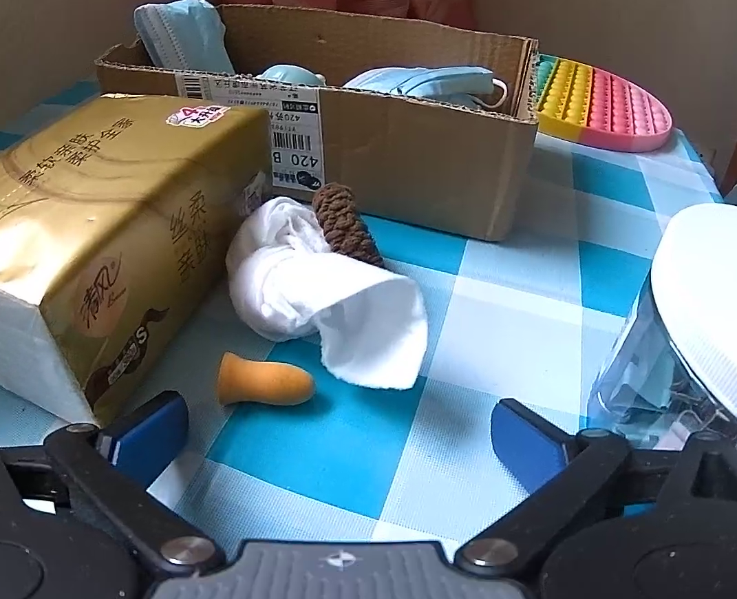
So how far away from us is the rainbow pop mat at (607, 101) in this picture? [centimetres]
about 39.3 centimetres
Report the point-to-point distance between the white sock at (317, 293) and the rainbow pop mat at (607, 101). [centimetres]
about 37.2 centimetres
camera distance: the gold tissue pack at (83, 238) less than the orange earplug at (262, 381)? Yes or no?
yes
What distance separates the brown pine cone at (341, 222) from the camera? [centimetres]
about 17.7 centimetres
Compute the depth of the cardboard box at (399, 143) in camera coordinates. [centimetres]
about 21.4 centimetres
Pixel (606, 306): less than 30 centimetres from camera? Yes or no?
yes
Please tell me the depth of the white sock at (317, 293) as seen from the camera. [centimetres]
about 15.3 centimetres
